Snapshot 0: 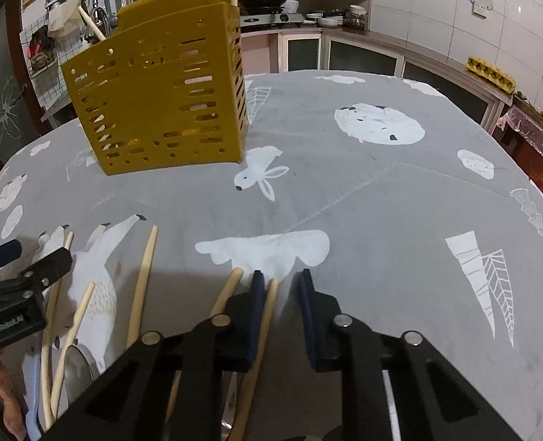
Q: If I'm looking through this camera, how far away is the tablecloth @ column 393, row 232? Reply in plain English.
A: Relative to the camera, the tablecloth @ column 393, row 232 sits at a depth of 139 mm.
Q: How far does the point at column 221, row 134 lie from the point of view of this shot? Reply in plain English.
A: The point at column 221, row 134 sits 173 mm from the camera.
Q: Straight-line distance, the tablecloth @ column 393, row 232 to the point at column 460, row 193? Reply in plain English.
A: The direct distance between the tablecloth @ column 393, row 232 and the point at column 460, row 193 works out to 96 mm.
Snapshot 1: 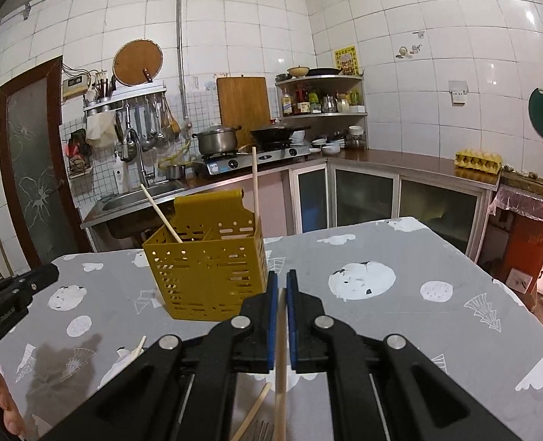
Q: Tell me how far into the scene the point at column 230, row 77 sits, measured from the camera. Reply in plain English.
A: Relative to the camera, the point at column 230, row 77 sits at a depth of 1546 mm.
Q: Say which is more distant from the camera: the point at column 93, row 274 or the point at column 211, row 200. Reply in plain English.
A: As for the point at column 93, row 274 and the point at column 211, row 200, the farther away is the point at column 93, row 274.
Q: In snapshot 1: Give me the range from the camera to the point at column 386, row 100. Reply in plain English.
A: Relative to the camera, the point at column 386, row 100 sits at a depth of 1511 mm.
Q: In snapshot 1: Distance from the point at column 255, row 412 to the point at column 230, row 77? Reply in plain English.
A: A string stretched from the point at column 230, row 77 to the point at column 255, row 412 would measure 1909 mm.
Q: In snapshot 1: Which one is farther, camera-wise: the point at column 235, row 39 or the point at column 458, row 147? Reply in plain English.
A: As for the point at column 235, row 39 and the point at column 458, row 147, the farther away is the point at column 235, row 39.
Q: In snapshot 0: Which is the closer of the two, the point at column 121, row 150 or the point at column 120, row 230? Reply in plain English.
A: Comparing the point at column 121, row 150 and the point at column 120, row 230, the smaller distance from the camera belongs to the point at column 120, row 230.
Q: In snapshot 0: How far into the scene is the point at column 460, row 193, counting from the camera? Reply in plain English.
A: The point at column 460, row 193 has a depth from the camera of 158 mm.
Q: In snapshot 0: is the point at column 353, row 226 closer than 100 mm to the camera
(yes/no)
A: no
